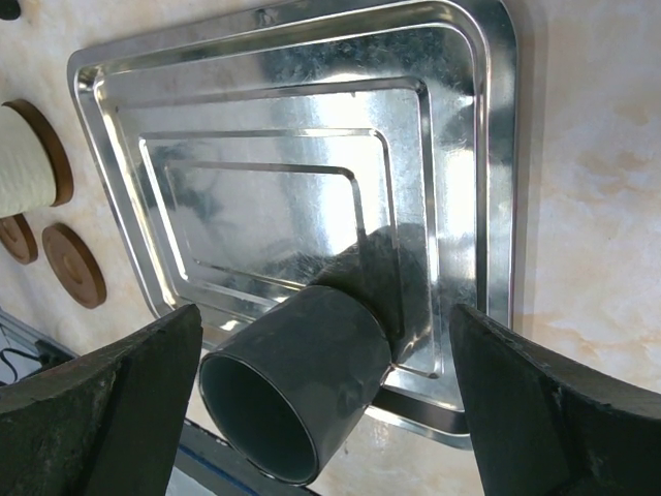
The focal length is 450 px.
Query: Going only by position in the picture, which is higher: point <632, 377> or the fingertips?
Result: The fingertips.
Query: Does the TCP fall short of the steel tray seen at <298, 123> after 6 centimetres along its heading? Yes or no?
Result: Yes.
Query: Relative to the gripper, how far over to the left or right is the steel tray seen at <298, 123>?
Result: Left by 1.7 centimetres.
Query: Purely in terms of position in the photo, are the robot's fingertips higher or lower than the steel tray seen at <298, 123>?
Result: Lower.
